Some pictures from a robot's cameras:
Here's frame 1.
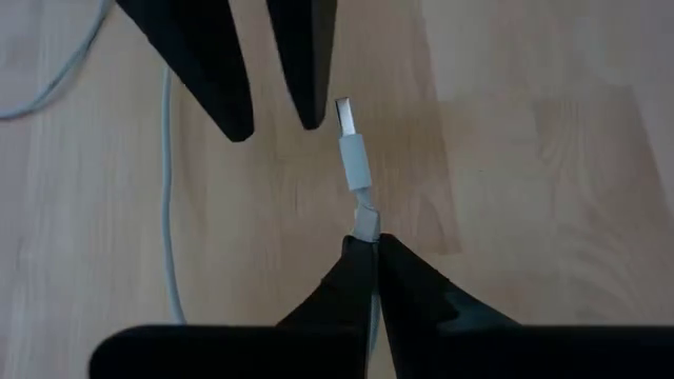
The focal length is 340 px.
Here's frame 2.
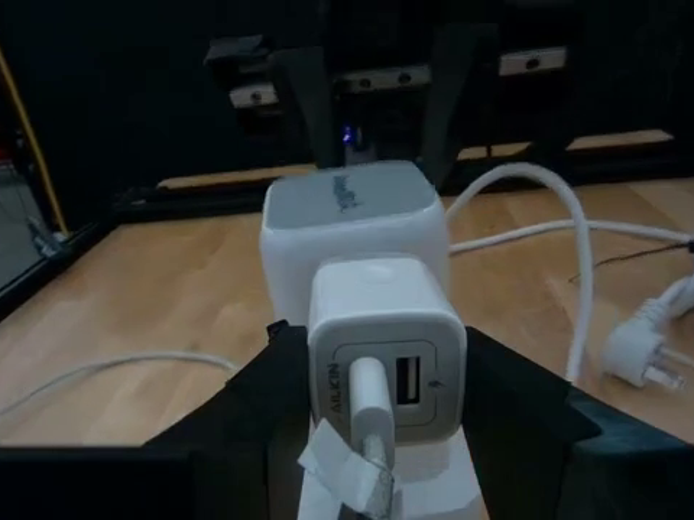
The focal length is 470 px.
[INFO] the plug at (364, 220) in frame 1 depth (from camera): 105 mm
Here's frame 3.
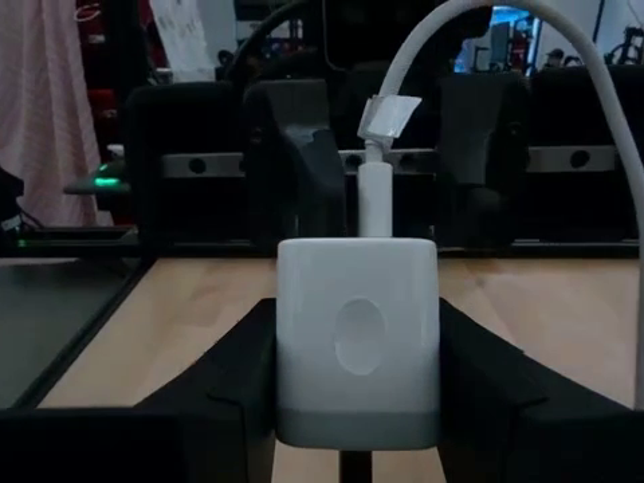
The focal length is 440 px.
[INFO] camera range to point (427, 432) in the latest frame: 82 mm
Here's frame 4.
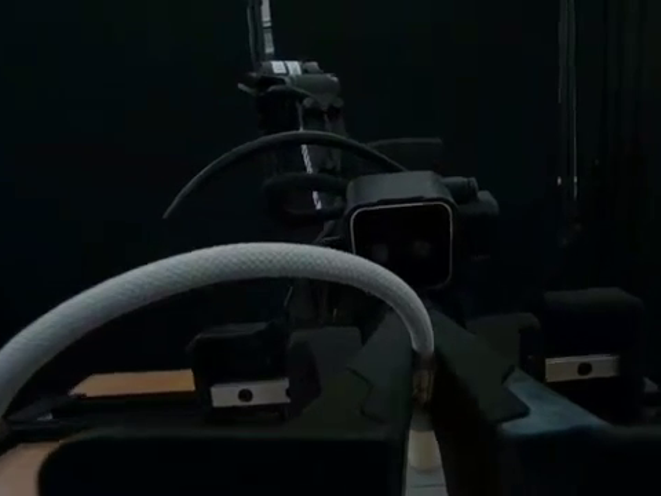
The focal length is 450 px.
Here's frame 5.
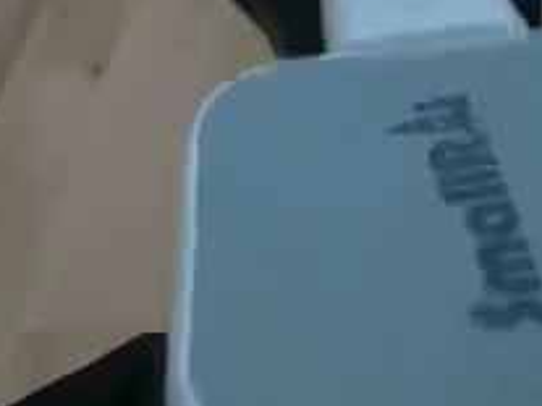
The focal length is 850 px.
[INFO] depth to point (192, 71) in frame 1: 92 mm
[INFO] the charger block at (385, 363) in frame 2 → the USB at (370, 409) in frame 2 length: 11 mm
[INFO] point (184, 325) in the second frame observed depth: 366 mm
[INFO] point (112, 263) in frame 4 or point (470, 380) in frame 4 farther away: point (112, 263) in frame 4
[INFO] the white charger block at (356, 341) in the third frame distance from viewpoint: 83 mm
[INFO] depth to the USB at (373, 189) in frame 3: 99 mm
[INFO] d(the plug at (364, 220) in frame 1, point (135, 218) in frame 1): 155 mm
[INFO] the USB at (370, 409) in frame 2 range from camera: 84 mm
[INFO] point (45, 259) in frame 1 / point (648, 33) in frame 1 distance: 343 mm
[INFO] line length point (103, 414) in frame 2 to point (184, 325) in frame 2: 94 mm
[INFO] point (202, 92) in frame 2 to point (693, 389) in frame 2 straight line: 1045 mm
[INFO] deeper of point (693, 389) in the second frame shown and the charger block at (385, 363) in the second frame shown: point (693, 389) in the second frame shown
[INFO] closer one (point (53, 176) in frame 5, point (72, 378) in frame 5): point (72, 378) in frame 5
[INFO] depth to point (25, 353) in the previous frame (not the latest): 68 mm
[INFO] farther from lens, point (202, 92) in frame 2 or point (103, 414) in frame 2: point (202, 92) in frame 2
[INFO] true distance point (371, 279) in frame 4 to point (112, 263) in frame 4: 1186 mm
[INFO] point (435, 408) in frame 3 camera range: 84 mm
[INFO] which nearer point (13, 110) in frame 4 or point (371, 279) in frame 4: point (371, 279) in frame 4
